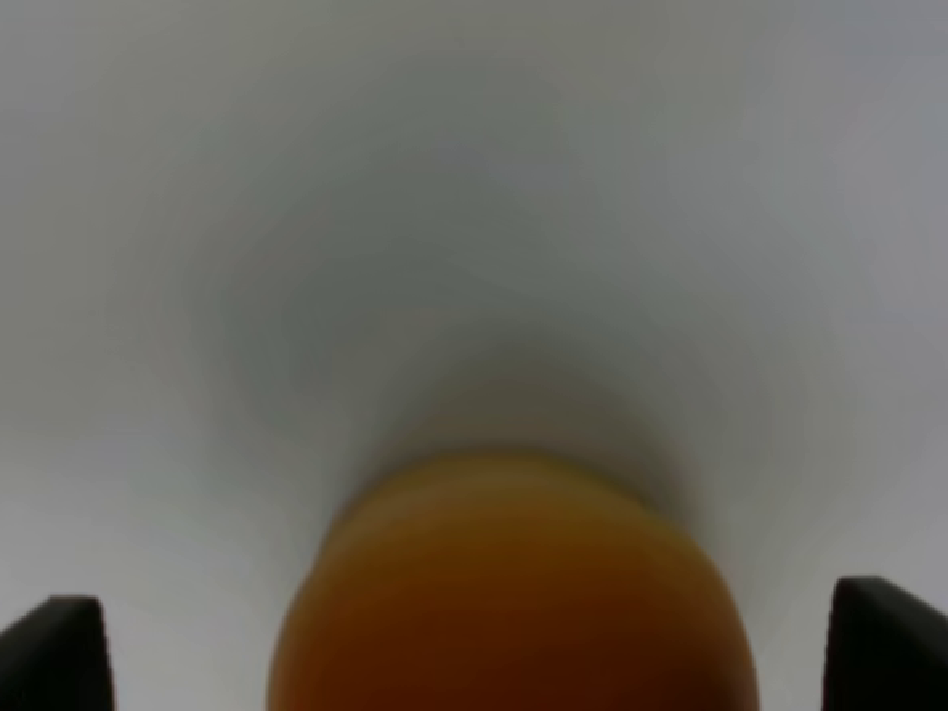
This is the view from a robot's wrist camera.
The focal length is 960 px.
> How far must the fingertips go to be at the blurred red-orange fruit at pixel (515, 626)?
roughly 7 mm
